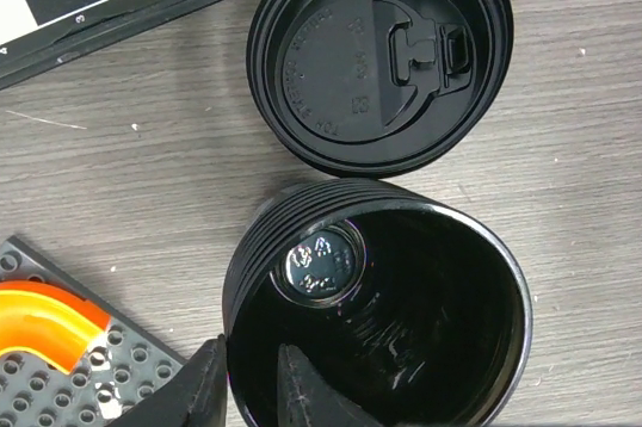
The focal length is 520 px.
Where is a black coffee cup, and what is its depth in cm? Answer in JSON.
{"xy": [372, 279], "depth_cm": 22.8}
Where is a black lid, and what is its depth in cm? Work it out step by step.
Position in the image: (376, 72)
Edge pixels: (251, 88), (498, 88)
Size in the image = 498 - 251 = 247 px
Actual size ≈ 8.8 cm
Distance from the camera = focal length · actual size / size in the image = 520 · 8.8 / 247 = 18.5 cm
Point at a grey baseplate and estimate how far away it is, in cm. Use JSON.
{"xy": [29, 398], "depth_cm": 27.9}
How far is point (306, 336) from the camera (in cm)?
22.0
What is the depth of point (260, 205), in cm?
26.6
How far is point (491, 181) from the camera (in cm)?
27.3
